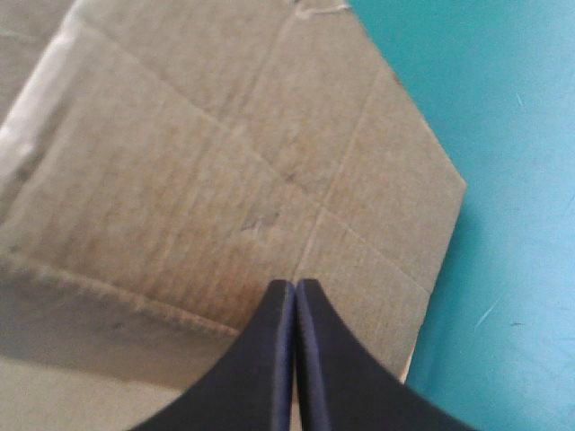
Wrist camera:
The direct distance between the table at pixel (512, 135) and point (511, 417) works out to 13.8 cm.
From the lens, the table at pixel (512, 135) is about 23.9 cm away.
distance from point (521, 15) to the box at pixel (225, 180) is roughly 24.6 cm
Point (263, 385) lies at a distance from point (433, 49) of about 27.4 cm.
